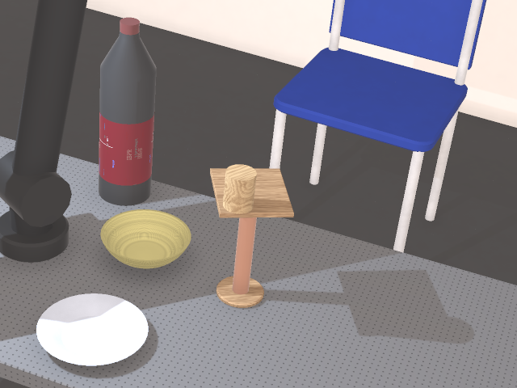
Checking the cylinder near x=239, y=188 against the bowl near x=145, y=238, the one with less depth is the cylinder.
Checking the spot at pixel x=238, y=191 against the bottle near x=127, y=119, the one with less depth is the spot at pixel x=238, y=191.
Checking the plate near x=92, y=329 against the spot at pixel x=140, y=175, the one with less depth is the plate near x=92, y=329.
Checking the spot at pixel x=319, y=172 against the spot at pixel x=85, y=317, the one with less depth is the spot at pixel x=85, y=317.
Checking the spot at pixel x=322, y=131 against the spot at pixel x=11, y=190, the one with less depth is the spot at pixel x=11, y=190.
